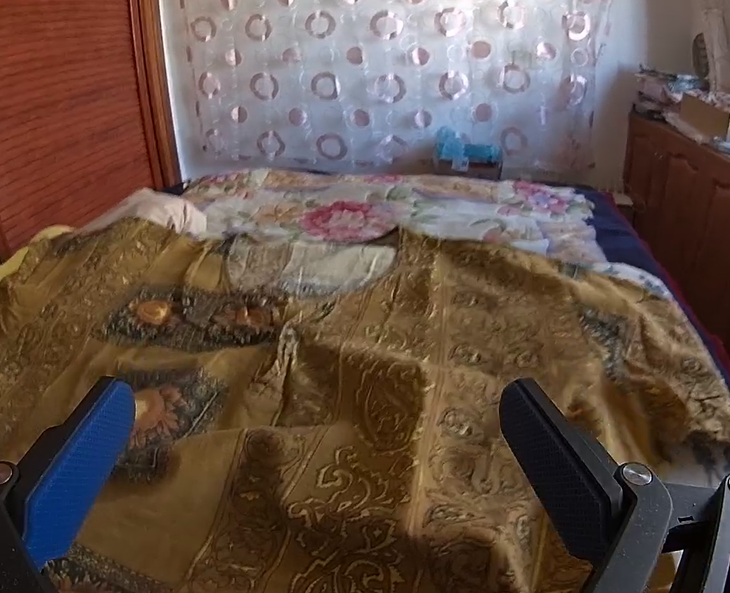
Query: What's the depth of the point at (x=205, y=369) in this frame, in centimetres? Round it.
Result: Approximately 28 cm.
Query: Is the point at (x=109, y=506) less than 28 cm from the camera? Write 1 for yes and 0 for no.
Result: 1
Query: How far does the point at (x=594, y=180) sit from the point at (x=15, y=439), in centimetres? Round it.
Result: Approximately 227 cm.
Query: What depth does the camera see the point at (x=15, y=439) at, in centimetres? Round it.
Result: Approximately 22 cm.
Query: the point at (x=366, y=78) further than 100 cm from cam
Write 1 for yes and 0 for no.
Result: 1
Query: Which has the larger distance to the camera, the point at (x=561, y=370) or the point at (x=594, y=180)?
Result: The point at (x=594, y=180).
